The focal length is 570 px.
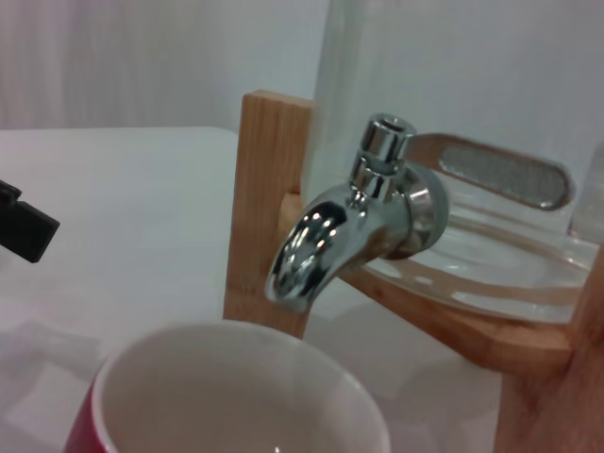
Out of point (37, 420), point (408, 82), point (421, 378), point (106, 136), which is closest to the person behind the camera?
point (408, 82)

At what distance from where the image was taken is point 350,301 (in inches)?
16.72

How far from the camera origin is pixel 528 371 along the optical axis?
0.629 ft

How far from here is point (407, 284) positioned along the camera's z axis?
0.665ft

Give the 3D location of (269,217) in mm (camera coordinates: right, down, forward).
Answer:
(-19, -6, 275)

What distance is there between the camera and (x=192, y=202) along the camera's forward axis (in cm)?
54.2

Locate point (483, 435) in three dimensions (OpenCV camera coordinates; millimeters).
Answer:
(97, 115, 322)

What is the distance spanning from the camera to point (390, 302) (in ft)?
0.714

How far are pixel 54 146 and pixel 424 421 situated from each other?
48.5 cm

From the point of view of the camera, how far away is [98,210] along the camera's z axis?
0.495 m

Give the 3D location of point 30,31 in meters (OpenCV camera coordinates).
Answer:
(-0.388, -0.277, 0.804)

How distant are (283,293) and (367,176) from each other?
1.70 inches

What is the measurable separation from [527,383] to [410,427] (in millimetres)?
123

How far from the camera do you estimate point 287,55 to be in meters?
0.603

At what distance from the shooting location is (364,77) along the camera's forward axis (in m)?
0.176

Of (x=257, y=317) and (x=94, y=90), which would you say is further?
(x=94, y=90)

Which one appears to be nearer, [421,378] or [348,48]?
[348,48]

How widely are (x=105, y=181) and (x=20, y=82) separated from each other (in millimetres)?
419

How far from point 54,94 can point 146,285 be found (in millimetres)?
545

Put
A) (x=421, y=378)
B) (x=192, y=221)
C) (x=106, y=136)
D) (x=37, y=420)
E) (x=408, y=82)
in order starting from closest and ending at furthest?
(x=408, y=82) → (x=37, y=420) → (x=421, y=378) → (x=192, y=221) → (x=106, y=136)

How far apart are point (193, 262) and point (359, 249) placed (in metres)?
0.284

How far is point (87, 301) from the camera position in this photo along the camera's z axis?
374 mm

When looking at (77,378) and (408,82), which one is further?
(77,378)
